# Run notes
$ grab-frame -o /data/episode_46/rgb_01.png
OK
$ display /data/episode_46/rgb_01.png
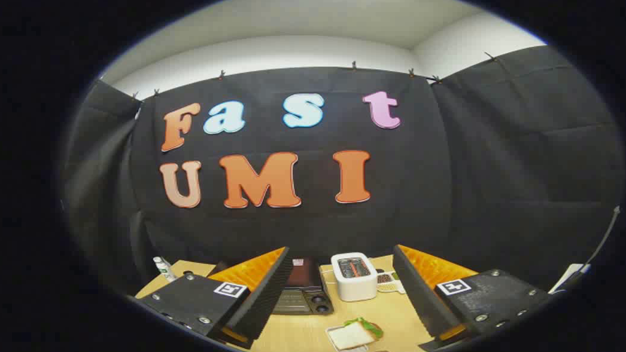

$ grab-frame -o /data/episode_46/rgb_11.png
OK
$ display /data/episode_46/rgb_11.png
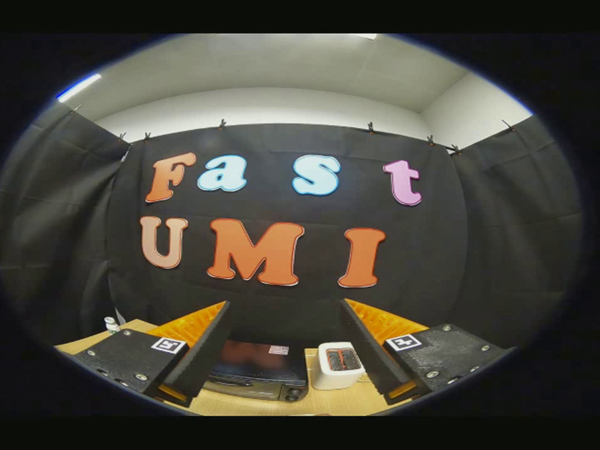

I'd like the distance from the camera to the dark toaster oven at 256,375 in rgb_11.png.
44.6 centimeters
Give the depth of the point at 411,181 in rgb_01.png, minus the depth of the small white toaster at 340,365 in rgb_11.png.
48.1 centimeters
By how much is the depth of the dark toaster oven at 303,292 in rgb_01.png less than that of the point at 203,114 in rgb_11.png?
103.8 centimeters
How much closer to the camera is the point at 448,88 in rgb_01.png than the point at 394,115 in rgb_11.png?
80.4 centimeters
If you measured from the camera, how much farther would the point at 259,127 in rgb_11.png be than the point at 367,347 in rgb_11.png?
86.1 centimeters
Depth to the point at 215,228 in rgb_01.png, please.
90.0 centimeters
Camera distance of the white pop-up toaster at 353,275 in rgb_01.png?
56.7 centimeters
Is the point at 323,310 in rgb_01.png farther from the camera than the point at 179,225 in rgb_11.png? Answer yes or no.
no
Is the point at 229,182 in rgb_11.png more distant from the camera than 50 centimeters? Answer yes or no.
yes
